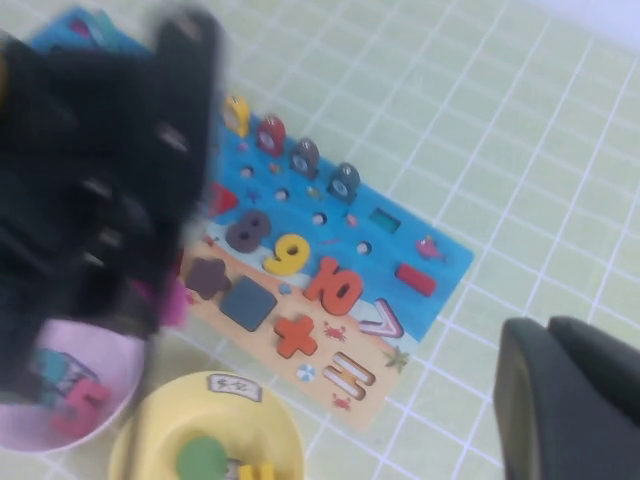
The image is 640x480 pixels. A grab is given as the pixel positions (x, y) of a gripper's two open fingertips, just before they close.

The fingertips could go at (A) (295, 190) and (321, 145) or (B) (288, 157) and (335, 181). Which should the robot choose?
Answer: A

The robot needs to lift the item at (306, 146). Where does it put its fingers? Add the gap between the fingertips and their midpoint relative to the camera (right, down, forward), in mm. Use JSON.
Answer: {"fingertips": [[283, 161], [325, 168]], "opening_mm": 37, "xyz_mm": [-6, -71, 521]}

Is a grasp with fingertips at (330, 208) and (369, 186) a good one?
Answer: Yes

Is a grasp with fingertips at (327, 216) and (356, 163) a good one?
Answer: Yes

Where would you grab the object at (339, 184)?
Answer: [[334, 220], [351, 162]]

